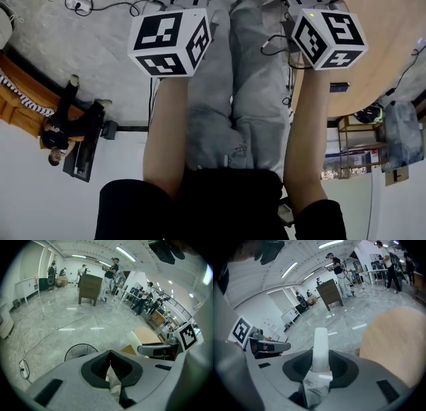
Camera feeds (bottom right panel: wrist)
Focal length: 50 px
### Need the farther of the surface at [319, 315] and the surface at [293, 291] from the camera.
The surface at [293, 291]

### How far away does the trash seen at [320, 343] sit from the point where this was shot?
0.10 metres

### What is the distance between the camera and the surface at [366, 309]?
0.73 metres

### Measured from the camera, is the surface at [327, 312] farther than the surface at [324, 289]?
Yes

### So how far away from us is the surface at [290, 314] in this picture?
2.45 metres

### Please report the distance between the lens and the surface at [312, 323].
1.41 metres

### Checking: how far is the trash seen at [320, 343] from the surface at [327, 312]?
1.40 metres

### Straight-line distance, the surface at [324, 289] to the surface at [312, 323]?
0.94 metres

